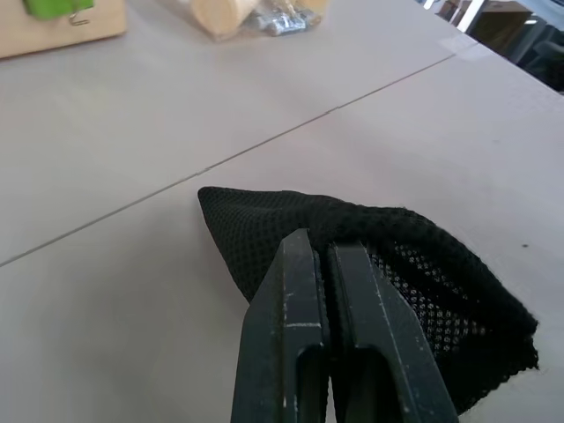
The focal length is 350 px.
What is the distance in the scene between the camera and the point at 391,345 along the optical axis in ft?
0.189

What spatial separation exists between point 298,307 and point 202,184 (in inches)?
6.97

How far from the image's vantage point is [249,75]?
12.34 inches

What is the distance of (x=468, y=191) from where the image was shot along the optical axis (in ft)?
0.967

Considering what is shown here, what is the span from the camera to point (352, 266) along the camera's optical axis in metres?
0.071

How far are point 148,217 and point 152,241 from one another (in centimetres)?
1.7

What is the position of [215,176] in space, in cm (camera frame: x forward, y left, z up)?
(23.3, 4.4, 2.4)

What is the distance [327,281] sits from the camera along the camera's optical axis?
0.072 meters

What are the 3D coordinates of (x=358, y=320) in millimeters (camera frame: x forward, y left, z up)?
(60, -13, -19)

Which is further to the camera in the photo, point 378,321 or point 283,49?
point 283,49

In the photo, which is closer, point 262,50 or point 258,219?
point 258,219

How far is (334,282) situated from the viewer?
69 mm

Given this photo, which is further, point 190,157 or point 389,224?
point 190,157

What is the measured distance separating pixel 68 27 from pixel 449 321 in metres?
0.302

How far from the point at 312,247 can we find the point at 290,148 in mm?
197

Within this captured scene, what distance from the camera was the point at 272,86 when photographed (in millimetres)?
312

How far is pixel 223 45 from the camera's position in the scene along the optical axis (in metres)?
0.330

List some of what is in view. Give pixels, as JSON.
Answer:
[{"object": "mesh fabric", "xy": [423, 265]}]
